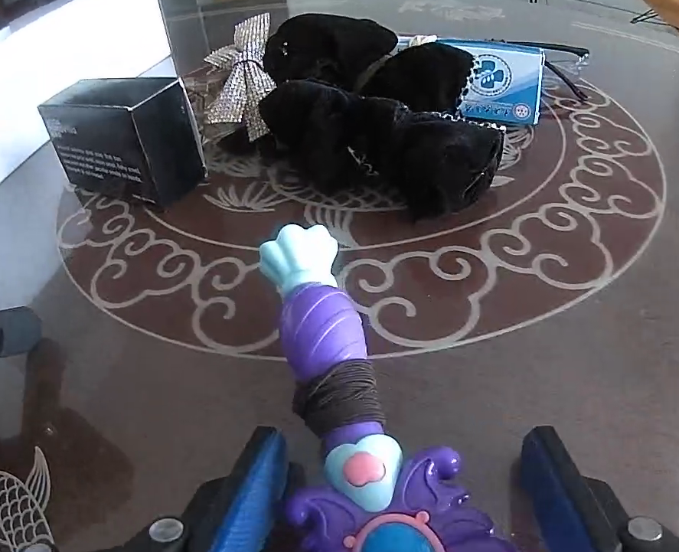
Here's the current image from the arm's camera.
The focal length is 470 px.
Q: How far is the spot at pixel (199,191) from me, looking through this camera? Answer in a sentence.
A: The spot at pixel (199,191) is at a depth of 23.8 cm.
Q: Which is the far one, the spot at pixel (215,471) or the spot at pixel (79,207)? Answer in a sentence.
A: Of the pair the spot at pixel (215,471) and the spot at pixel (79,207), the one farther out is the spot at pixel (79,207).
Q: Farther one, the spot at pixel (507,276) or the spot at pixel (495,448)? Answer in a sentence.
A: Between the spot at pixel (507,276) and the spot at pixel (495,448), the greater distance from the camera belongs to the spot at pixel (507,276).
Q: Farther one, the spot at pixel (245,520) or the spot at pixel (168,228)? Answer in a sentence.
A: Of the spot at pixel (245,520) and the spot at pixel (168,228), the camera is farther from the spot at pixel (168,228).
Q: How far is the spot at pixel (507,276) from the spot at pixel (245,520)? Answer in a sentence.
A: The 3D distance between the spot at pixel (507,276) and the spot at pixel (245,520) comes to 12.7 cm.
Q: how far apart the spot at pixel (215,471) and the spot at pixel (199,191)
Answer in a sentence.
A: distance from the spot at pixel (215,471) to the spot at pixel (199,191) is roughly 15.2 cm
